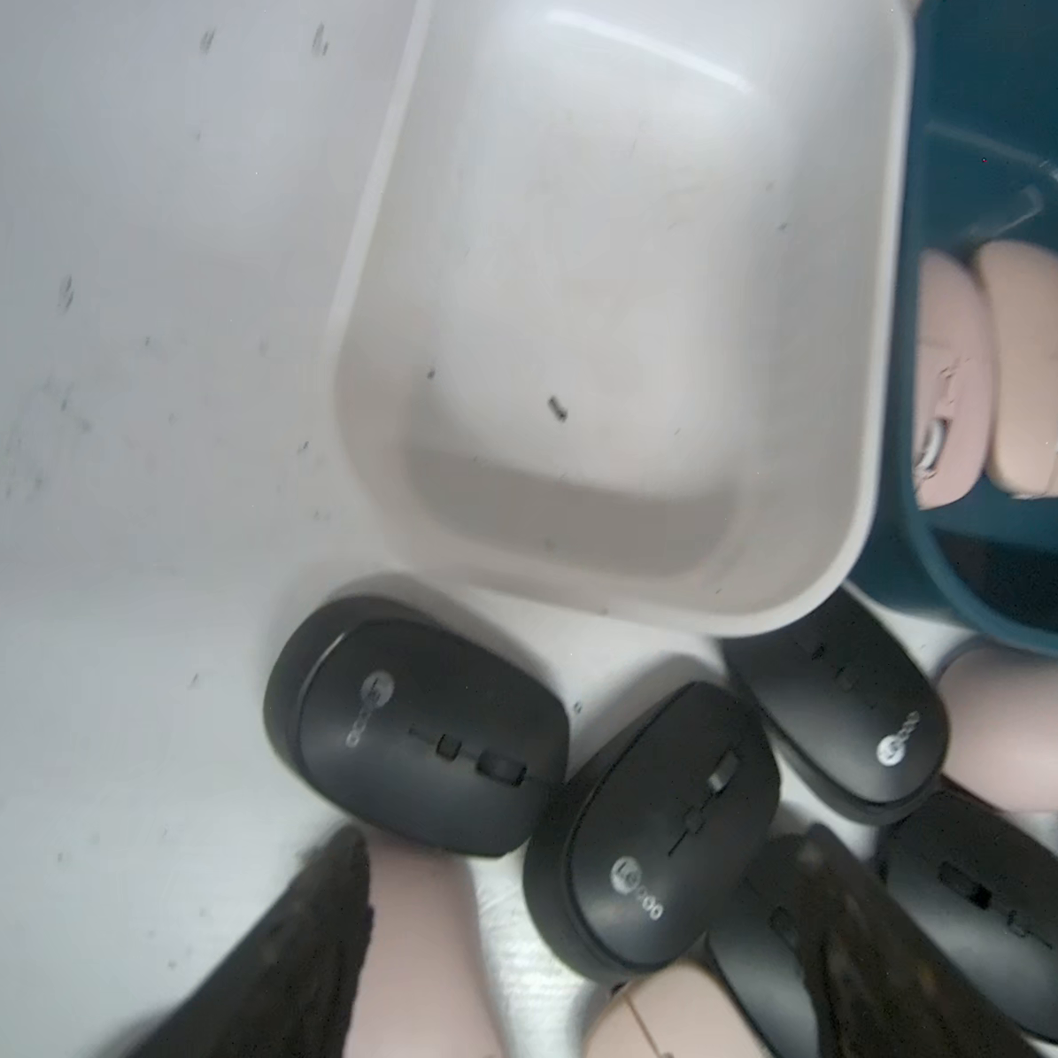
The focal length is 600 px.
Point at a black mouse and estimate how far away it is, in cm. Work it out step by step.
Location: (652, 834)
Edge pixels: (572, 776), (734, 885)
Apparent size = √((734 - 572)² + (885 - 776)²) = 195 px
True size ≈ 6.1 cm
Depth = focal length · true size / apparent size = 600 · 6.1 / 195 = 18.8 cm
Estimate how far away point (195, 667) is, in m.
0.195
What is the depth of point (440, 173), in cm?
22.7
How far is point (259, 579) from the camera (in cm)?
20.3
